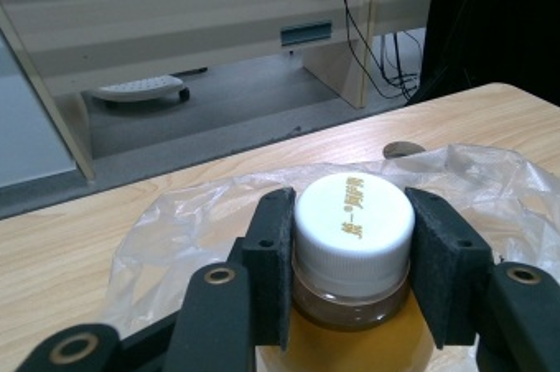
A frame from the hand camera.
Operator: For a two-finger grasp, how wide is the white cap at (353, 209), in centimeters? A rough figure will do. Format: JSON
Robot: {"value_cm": 2}
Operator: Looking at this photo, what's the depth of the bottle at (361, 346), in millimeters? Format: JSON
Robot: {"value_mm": 79}
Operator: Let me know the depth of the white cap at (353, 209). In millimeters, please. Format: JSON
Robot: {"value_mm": 74}
